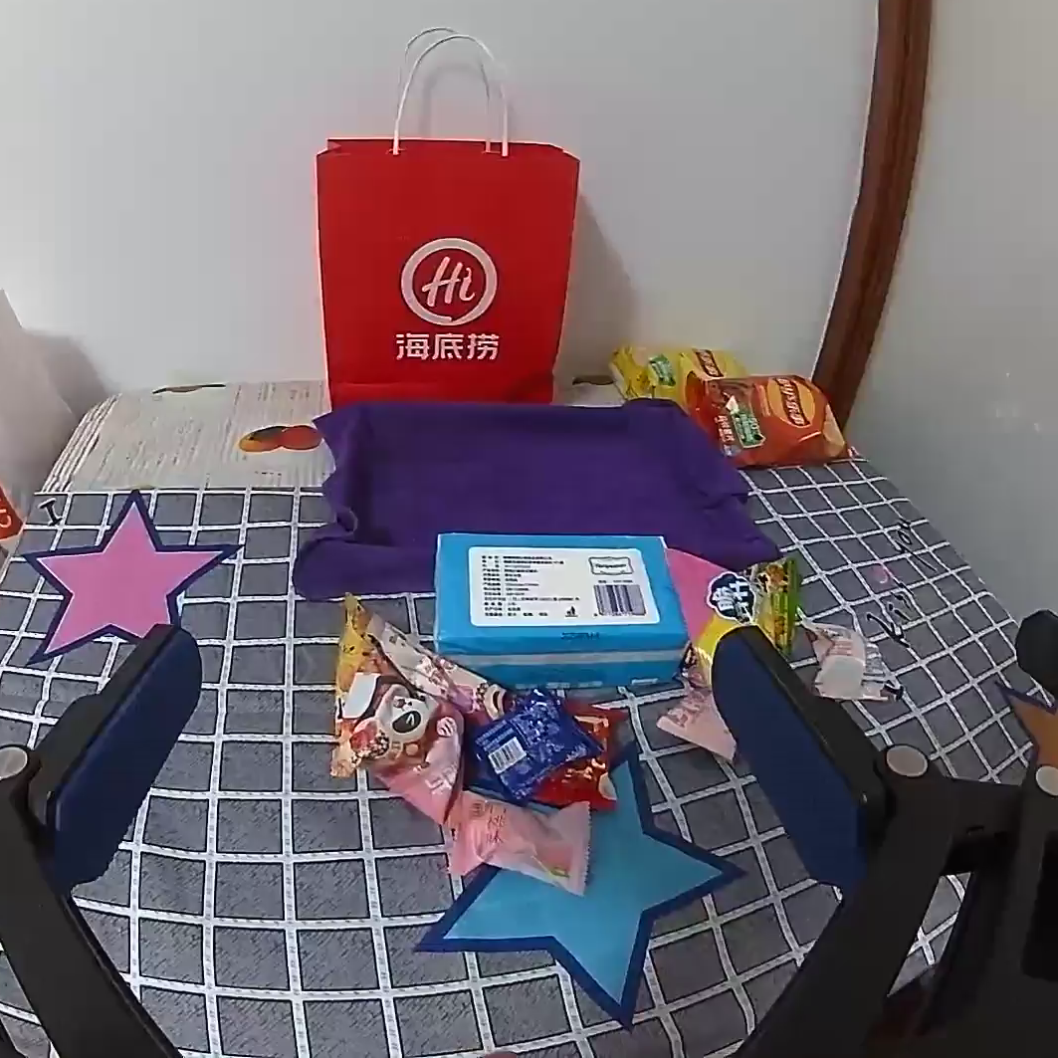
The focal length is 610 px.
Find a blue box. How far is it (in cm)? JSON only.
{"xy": [527, 610], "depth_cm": 34.4}
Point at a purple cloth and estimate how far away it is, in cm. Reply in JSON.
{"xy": [421, 471], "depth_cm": 53.9}
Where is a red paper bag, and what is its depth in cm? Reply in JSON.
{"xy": [444, 242], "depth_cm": 49.9}
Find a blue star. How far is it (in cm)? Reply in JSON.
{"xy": [648, 871], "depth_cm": 25.5}
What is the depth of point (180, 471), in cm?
52.6
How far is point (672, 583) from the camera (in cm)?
36.3
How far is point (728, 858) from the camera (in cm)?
25.7
